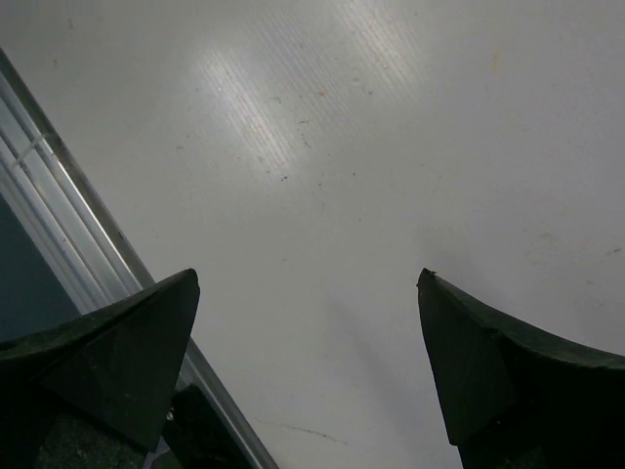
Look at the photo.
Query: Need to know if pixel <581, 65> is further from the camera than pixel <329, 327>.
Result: No.
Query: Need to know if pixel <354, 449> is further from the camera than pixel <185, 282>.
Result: Yes.
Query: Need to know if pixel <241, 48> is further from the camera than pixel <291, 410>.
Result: No.
